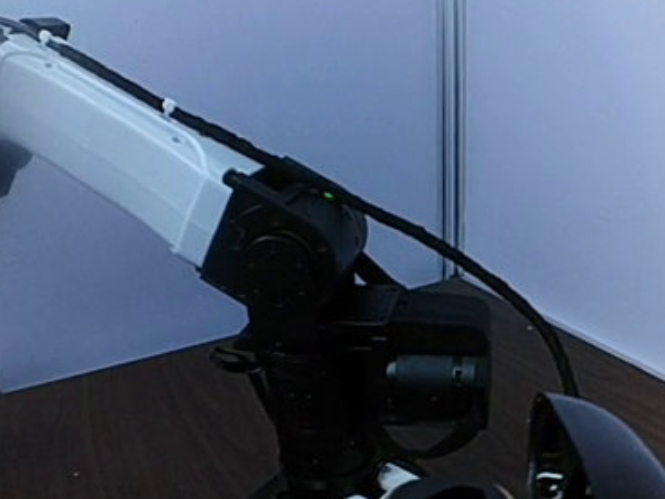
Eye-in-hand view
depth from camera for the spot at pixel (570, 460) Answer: 79 millimetres.
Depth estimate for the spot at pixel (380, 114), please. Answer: The spot at pixel (380, 114) sits about 882 millimetres away.
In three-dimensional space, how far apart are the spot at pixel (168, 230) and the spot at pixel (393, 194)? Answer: 654 millimetres or so.
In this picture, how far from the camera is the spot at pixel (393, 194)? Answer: Looks like 929 millimetres.
